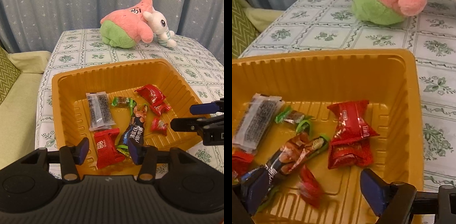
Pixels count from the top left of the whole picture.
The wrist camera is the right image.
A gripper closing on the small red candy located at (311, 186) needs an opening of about 2.2 centimetres.
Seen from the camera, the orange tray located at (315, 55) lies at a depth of 26.0 centimetres.
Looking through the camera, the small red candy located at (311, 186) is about 21.3 centimetres away.
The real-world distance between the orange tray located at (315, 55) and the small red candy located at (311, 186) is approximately 14.8 centimetres.
